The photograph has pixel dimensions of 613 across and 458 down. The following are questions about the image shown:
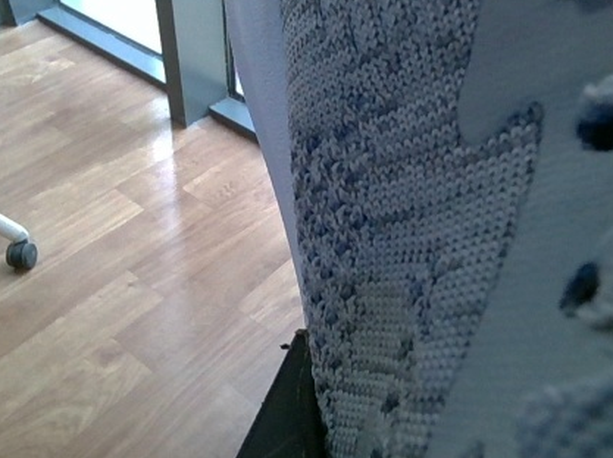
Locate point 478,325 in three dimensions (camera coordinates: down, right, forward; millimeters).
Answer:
(10, 18, 62)

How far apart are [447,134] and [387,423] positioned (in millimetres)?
34

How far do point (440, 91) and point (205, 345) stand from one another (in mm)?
905

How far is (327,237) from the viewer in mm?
81

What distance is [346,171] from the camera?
0.077 metres

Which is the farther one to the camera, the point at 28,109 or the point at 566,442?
the point at 28,109

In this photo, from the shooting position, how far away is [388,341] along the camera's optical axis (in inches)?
2.84

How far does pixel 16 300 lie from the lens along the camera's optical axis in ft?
3.229

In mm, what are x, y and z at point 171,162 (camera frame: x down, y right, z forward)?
(-148, -299, 1288)

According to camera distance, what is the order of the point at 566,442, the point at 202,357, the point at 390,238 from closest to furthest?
the point at 566,442 < the point at 390,238 < the point at 202,357

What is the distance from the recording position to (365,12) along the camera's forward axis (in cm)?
7.3

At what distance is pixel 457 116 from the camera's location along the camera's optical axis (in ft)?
0.217

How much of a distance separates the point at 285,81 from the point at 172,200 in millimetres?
1139

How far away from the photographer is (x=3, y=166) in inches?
49.29

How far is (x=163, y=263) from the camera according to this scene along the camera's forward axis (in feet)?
3.483

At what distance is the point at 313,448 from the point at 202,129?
136.9cm

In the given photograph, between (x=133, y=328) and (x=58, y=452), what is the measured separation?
225 millimetres

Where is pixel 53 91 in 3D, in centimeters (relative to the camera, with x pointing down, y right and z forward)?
(-35.5, -65.4, 149.1)

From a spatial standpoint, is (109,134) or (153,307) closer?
(153,307)

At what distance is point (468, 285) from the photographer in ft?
0.208

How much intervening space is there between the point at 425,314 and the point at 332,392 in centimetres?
1.9

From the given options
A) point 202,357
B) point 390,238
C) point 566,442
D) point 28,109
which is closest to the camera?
point 566,442
